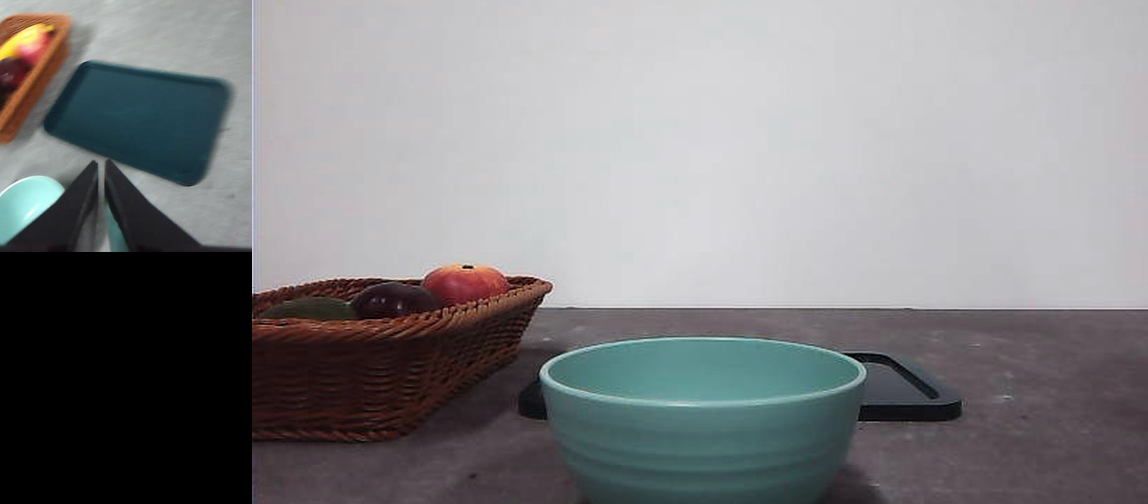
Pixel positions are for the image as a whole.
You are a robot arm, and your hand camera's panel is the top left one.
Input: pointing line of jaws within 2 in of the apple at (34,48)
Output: No.
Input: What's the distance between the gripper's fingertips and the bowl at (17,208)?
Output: 11.7 in.
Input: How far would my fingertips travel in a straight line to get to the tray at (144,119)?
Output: 11.6 in.
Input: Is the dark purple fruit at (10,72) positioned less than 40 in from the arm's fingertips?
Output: Yes.
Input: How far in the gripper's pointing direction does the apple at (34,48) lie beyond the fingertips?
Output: 16.4 in.
